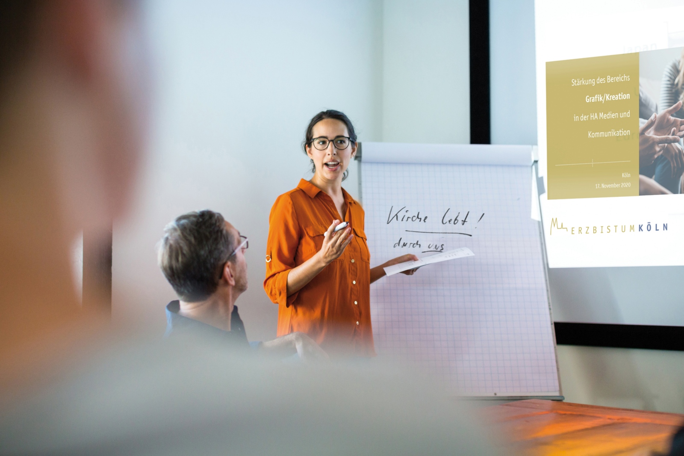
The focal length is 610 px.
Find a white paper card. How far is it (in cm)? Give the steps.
Location: (429, 260)
Edge pixels: (384, 270), (472, 250)
Size in the image = √((472 − 384)² + (270 − 250)²) = 90 px
Real size ≈ 31.7 cm
Distance = focal length × real size ÷ size in the image = 610 × 31.7 ÷ 90 = 214.9 cm
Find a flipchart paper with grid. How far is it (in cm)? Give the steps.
Location: (466, 291)
Edge pixels: (412, 146), (513, 394)
Size in the image = √((513 − 412)² + (394 − 146)²) = 268 px
Real size ≈ 104.5 cm
Distance = focal length × real size ÷ size in the image = 610 × 104.5 ÷ 268 = 237.9 cm
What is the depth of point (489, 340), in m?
2.30
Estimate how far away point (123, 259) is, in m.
0.77
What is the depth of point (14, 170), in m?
0.73
